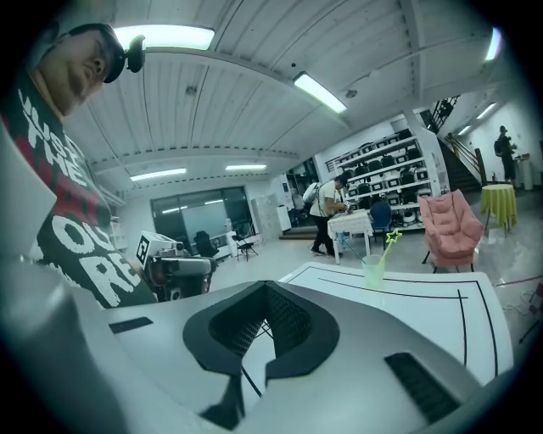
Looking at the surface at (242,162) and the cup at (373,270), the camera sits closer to the cup at (373,270).
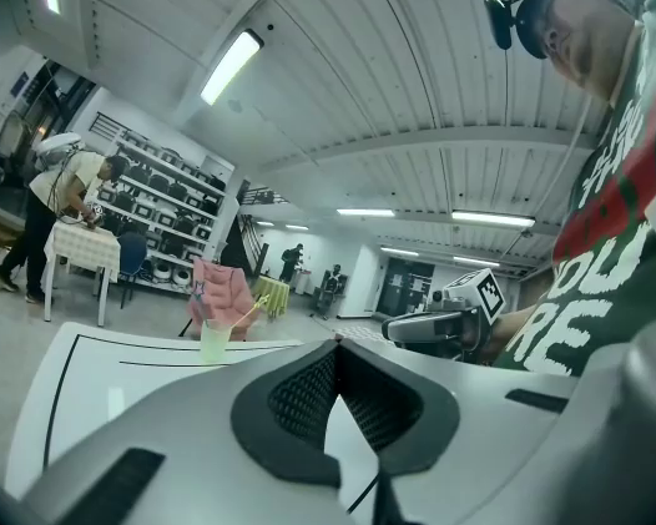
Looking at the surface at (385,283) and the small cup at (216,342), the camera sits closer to the small cup at (216,342).
